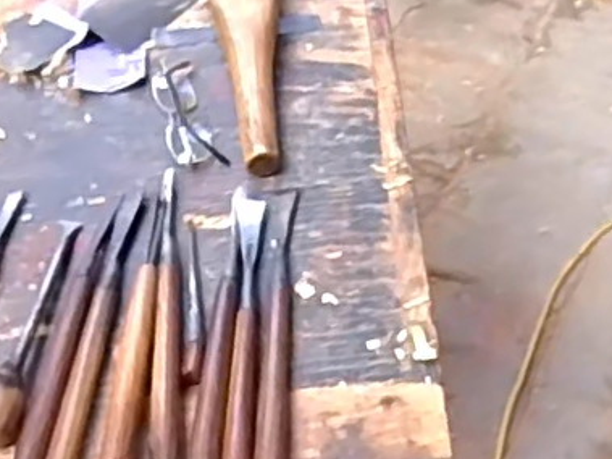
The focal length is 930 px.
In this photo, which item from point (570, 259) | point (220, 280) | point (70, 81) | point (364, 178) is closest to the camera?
point (220, 280)

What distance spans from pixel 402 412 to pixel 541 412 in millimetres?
608

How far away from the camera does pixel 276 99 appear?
2.563ft

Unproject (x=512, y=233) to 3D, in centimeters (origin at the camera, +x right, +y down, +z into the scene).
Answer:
(29.6, 0.6, 131.3)

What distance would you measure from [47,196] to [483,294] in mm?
728

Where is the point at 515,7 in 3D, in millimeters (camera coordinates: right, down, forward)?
(398, -422, 1738)

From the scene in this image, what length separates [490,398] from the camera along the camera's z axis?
3.717 feet

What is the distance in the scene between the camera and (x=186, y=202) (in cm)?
70.4

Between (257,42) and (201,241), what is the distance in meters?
0.204

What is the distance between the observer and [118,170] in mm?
732

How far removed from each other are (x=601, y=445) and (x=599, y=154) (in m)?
0.512

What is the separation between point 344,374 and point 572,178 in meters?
0.890

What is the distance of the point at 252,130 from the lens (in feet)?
2.371

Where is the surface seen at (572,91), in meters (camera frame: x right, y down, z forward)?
(0.451, -0.234, 1.543)

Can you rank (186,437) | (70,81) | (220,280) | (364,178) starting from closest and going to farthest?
(186,437) < (220,280) < (364,178) < (70,81)

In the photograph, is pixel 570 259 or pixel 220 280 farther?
pixel 570 259

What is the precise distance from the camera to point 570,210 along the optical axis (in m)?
1.340

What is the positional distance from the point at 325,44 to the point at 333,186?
0.182 meters

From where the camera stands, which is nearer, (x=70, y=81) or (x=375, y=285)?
(x=375, y=285)

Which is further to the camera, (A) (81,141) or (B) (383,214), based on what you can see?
(A) (81,141)

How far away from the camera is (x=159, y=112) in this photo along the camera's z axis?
77.8 cm

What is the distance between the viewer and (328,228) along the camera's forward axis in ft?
2.234

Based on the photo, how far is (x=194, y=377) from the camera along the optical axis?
582mm
